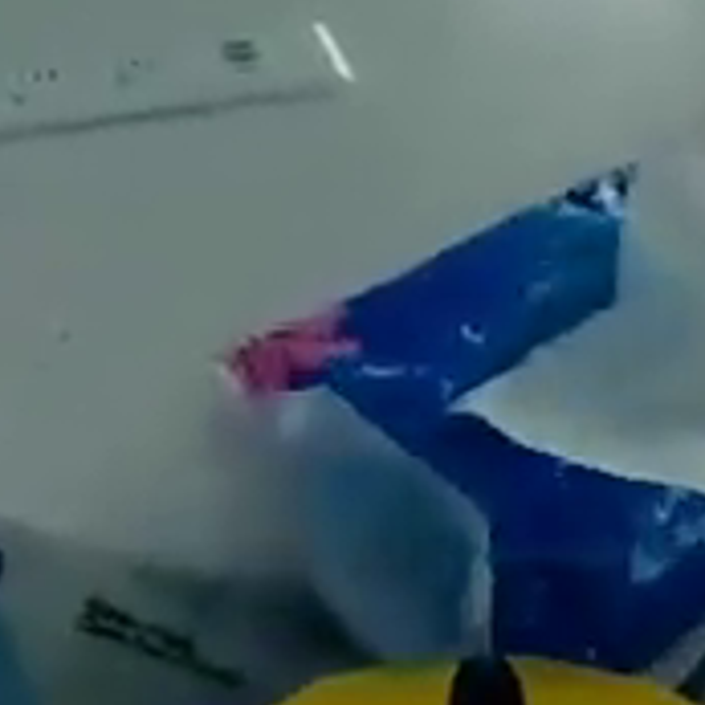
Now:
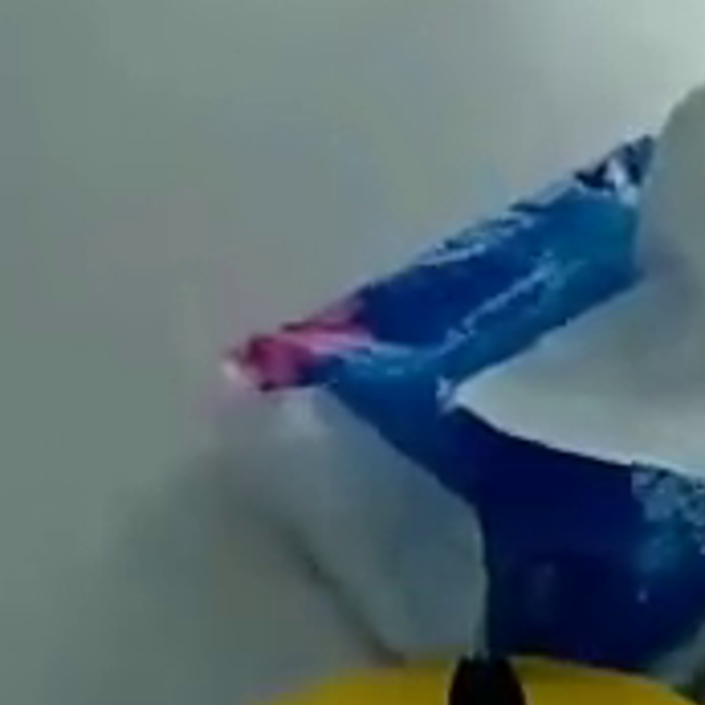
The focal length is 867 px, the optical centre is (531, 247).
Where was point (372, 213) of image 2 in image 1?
out of view
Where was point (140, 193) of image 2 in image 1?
[637, 142]
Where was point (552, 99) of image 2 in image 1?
out of view
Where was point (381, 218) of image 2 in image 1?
out of view
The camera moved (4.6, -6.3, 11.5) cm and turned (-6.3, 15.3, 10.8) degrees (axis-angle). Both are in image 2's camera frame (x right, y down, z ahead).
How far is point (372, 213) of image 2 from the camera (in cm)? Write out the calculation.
Match in image 1: out of view, so can't triangulate
Depth by eye: about 22.9 cm
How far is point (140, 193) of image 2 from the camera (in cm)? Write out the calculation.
Match in image 1: (637, 142)
Lens distortion: too large to triangulate
Depth by eye: about 21.7 cm
